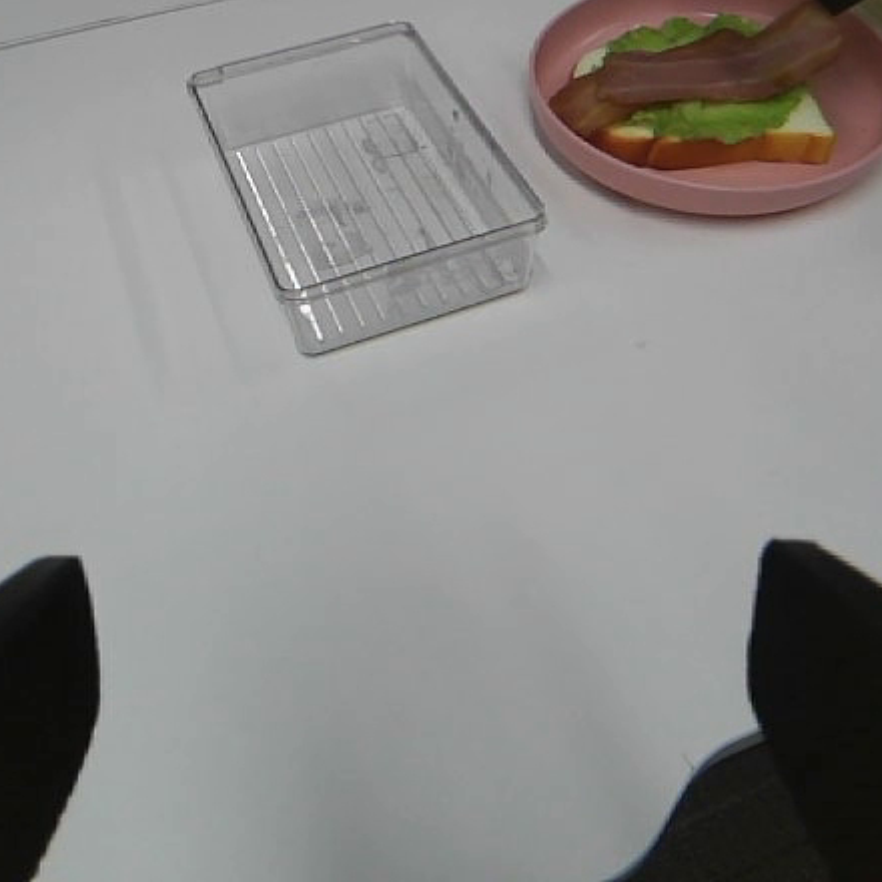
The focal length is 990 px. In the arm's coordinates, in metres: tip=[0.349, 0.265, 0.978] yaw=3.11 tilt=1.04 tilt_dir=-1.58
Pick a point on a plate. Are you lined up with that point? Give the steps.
Plate: at (720, 193)
Where the gripper would land if lowered straight down: below the image
Offset right in the image: about 0.154 m
Offset up in the image: about 0.333 m
Image right, in the arm's axes = (cos(yaw), sin(yaw)) = (cos(3.11), sin(3.11)) = (-1.000, 0.032)
Image up, in the arm's axes = (-sin(yaw), cos(yaw)) = (-0.032, -1.000)
Move = offset right * image right + offset up * image up = 0.154 * (-1.000, 0.032) + 0.333 * (-0.032, -1.000) = (-0.165, -0.328) m
Goal = tip + move = (0.349, 0.265) + (-0.165, -0.328) = (0.184, -0.063) m
Length of the move = sqrt((-0.165)^2 + (-0.328)^2) = 0.367 m
Lined up (within 0.02 m)? 0.367 >= 0.02, so no
